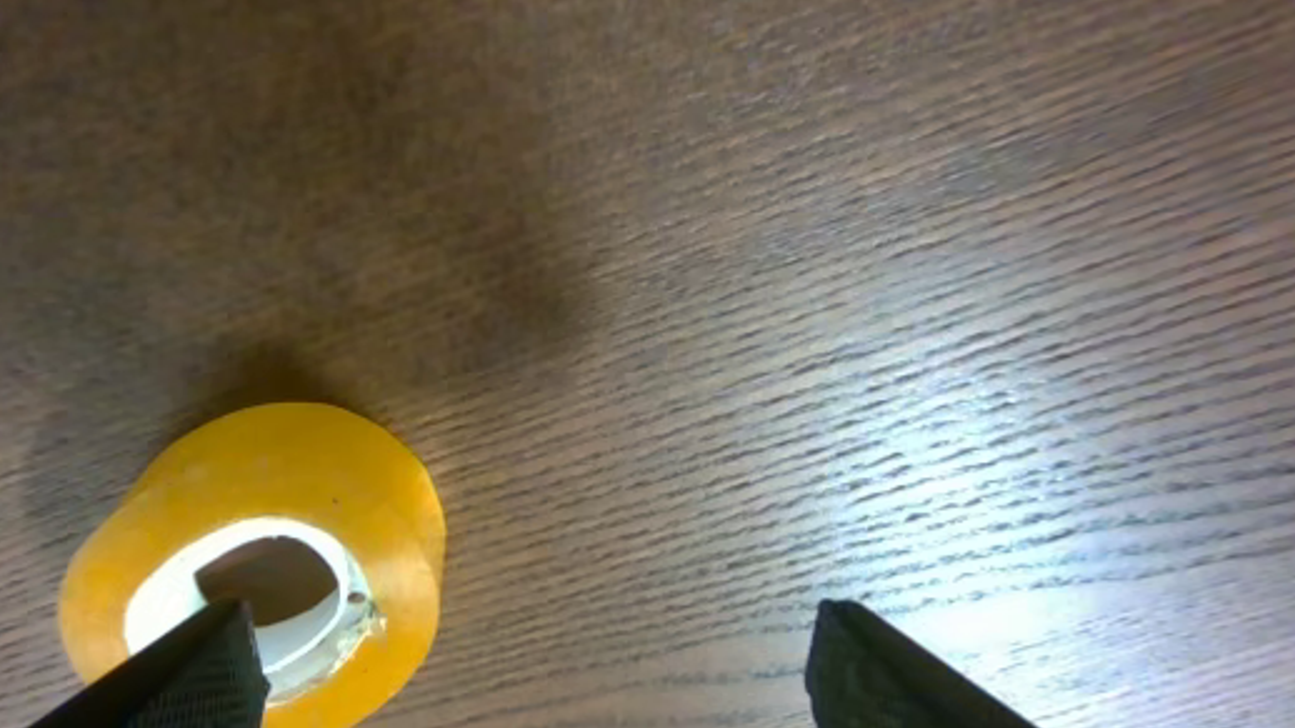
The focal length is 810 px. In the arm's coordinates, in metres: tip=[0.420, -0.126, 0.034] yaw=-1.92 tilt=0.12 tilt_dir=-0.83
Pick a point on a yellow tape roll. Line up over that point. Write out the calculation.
Yellow tape roll: pixel (251, 574)
Where the gripper would land: (526, 469)
Offset right in the image ≈ -0.047 m
Offset up in the image ≈ -0.018 m
Image right, in the arm's axes = (cos(yaw), sin(yaw)) = (cos(-1.92), sin(-1.92)) = (-0.342, -0.940)
Image up, in the arm's axes = (-sin(yaw), cos(yaw)) = (0.940, -0.342)
Move = offset right * image right + offset up * image up = -0.047 * (-0.342, -0.940) + (-0.018) * (0.940, -0.342) = (-0.001, 0.050) m
Target = tip + move = (0.420, -0.126) + (-0.001, 0.050) = (0.419, -0.076) m
Distance to move = sqrt((-0.001)^2 + 0.050^2) = 0.050 m
Lined up to begin with (within 0.02 m)? 0.050 >= 0.02, so no
